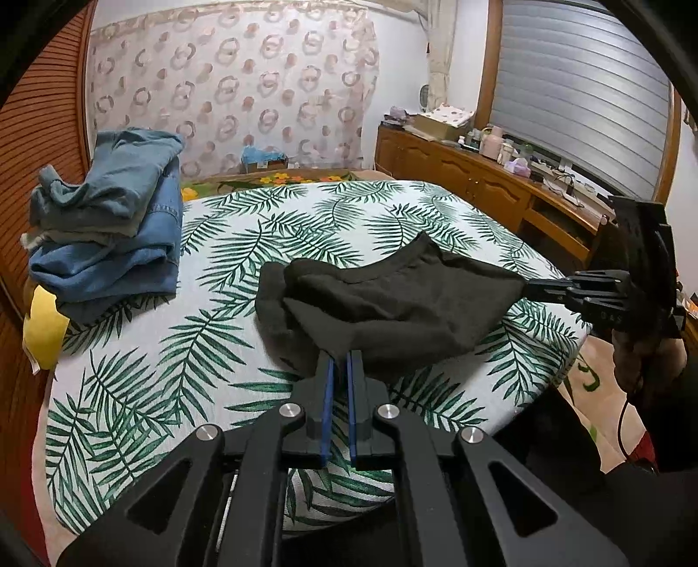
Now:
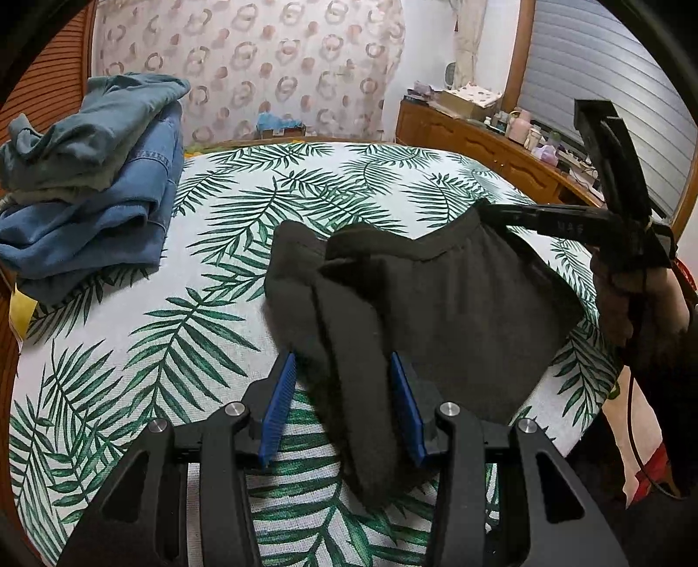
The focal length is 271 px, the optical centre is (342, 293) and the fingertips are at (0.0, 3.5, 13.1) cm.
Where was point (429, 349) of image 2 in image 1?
[380, 350]
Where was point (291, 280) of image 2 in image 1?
[274, 301]
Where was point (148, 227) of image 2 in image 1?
[166, 265]
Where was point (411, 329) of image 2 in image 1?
[364, 334]
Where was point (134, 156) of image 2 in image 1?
[151, 209]
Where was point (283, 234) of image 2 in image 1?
[267, 270]
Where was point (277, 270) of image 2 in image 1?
[263, 294]
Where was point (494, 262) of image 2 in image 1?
[431, 279]
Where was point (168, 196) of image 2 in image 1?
[177, 238]
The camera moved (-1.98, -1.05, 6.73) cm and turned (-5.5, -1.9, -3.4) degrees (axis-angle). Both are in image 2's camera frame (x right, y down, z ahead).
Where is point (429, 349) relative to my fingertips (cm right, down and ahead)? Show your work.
Match in image 1: (380, 350)
Lens distortion: too large to triangulate
Depth ≈ 13.1 cm
Right of the camera ≈ 4.4 cm
Down from the camera ≈ 2.8 cm
From the fingertips = (right, down, depth) - fingertips = (4.4, 2.8, 13.1) - (0.0, 3.5, 13.1) = (4.4, -0.7, 0.0) cm
Between the fingers? maybe
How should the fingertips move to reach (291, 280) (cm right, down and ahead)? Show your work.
Match in image 1: (274, 301)
Lens distortion: too large to triangulate
Depth ≈ 14.5 cm
Right of the camera = (x - centre x) × depth / focal length = (291 - 342) × 14.5 / 271 = -2.7 cm
Down from the camera = (y - centre y) × depth / focal length = (280 - 293) × 14.5 / 271 = -0.7 cm
From the fingertips = (right, down, depth) - fingertips = (-2.7, -0.7, 14.5) - (0.0, 3.5, 13.1) = (-2.7, -4.2, 1.4) cm
Between the fingers? no
